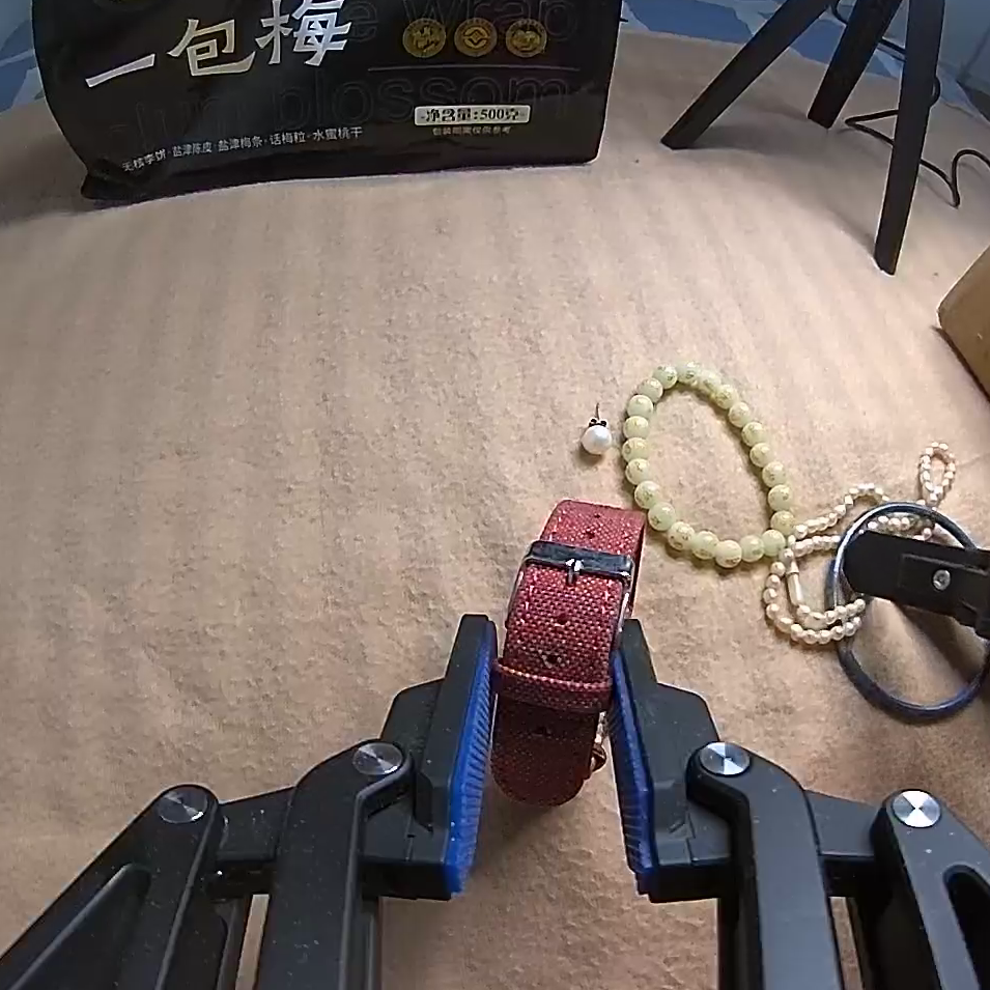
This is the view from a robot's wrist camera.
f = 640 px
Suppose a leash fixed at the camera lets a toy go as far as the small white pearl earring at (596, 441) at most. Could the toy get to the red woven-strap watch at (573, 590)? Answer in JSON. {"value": "yes"}
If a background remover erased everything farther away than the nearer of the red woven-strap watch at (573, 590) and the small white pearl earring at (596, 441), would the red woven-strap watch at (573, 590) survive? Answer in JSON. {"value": "yes"}
